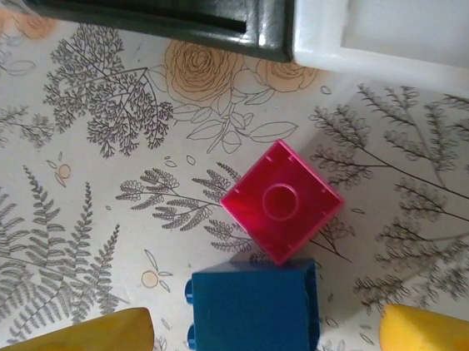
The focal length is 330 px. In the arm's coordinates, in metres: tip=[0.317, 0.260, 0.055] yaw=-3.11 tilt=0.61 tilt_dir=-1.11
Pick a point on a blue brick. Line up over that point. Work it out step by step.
Blue brick: at (255, 309)
Spot straight below the gripper: (274, 315)
Error right in the image ≈ -0.006 m
Error up in the image ≈ 0.001 m
Image right, in the arm's axes = (cos(yaw), sin(yaw)) = (cos(-3.11), sin(-3.11)) = (-1.000, -0.032)
Image up, in the arm's axes = (-sin(yaw), cos(yaw)) = (0.032, -1.000)
Move = error right × image right + error up × image up = -0.006 × (-1.000, -0.032) + 0.001 × (0.032, -1.000) = (0.006, -0.001) m
Target = tip + move = (0.317, 0.260) + (0.006, -0.001) = (0.323, 0.259) m
Distance to move = √(0.006² + (-0.001)²) = 0.006 m
Lined up before the move (within 0.02 m)? 0.006 < 0.02, so yes
